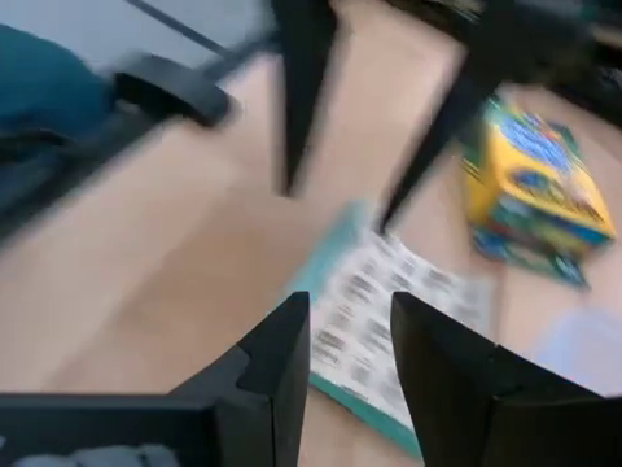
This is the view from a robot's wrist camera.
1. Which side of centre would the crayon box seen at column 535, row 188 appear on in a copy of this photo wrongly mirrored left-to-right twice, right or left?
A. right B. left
A. right
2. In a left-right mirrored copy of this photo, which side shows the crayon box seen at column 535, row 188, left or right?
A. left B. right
A. left
